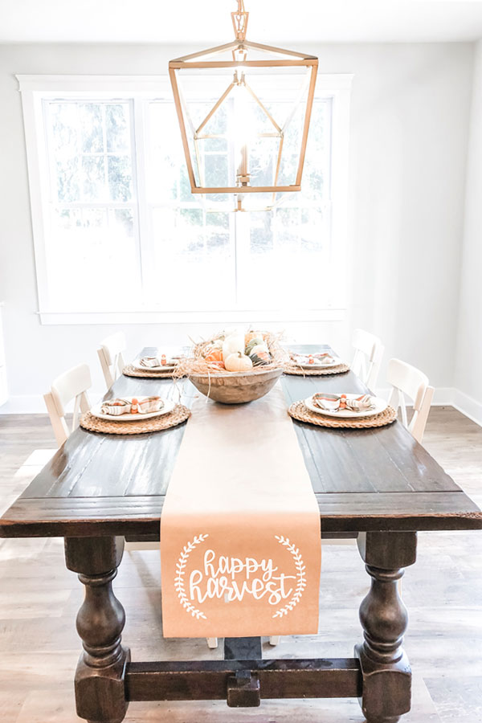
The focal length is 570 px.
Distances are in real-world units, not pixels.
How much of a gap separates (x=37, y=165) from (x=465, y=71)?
323 centimetres

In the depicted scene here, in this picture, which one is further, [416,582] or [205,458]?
[416,582]

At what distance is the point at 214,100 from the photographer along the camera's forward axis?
4.34 m

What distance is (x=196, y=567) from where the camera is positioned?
49.8 inches

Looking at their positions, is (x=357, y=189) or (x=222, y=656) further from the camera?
(x=357, y=189)

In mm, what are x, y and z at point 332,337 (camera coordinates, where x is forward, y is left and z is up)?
(4516, -729, 189)

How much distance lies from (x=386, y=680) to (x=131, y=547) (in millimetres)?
854

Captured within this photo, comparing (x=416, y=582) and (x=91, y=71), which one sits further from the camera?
(x=91, y=71)

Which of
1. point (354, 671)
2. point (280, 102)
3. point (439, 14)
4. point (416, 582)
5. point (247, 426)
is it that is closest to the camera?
point (354, 671)

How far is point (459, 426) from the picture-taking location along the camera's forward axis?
13.5 feet

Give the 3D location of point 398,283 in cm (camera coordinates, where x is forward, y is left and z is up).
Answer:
(445, -124, 62)

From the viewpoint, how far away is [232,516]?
124cm

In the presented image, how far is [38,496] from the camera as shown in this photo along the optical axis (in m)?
1.33

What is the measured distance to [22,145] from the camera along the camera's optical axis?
13.6 ft

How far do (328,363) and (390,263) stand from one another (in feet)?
7.00

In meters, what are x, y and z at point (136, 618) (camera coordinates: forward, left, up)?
(2.05, 0.38, -0.94)

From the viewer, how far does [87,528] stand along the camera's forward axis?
123 centimetres

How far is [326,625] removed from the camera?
201 centimetres

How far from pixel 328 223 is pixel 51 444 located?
8.66ft

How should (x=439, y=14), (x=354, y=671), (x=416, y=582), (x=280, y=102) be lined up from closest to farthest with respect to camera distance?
(x=354, y=671) < (x=416, y=582) < (x=439, y=14) < (x=280, y=102)

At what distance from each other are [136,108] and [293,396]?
301 centimetres

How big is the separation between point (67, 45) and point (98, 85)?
1.09 feet

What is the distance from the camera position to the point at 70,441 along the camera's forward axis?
1.69m
